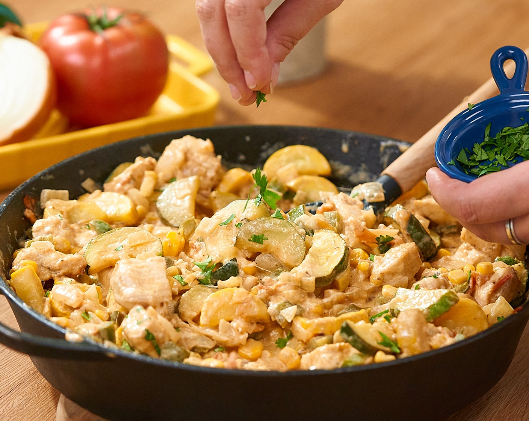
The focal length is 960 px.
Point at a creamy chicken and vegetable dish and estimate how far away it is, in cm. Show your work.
Position in the image: (257, 265)
Opposite edges: (17, 251), (524, 284)
Apparent size = √((524 - 17)² + (284 - 251)²) = 508 px
True size ≈ 24.8 cm
Distance from the camera = focal length × true size / apparent size = 960 × 24.8 / 508 = 46.9 cm
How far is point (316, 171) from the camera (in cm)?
57.1
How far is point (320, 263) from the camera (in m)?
0.459
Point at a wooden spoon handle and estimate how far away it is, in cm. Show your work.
Position in the image: (426, 143)
Opposite edges: (395, 180), (528, 48)
Apparent size = √((528 - 395)² + (180 - 48)²) = 187 px
True size ≈ 10.3 cm
Distance from the camera = focal length × true size / apparent size = 960 × 10.3 / 187 = 52.9 cm
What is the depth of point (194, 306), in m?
0.446
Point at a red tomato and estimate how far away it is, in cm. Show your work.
Position in the image: (106, 64)
Opposite edges: (40, 40), (163, 85)
Apparent size = √((163 - 40)² + (85 - 40)²) = 131 px
True size ≈ 9.1 cm
Distance from the camera = focal length × true size / apparent size = 960 × 9.1 / 131 = 66.7 cm
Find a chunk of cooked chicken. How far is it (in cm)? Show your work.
Position in the image: (50, 261)
Opposite edges: (17, 253), (84, 268)
Apparent size = √((84 - 17)² + (268 - 253)²) = 69 px
True size ≈ 3.4 cm
Distance from the camera = focal length × true size / apparent size = 960 × 3.4 / 69 = 47.3 cm
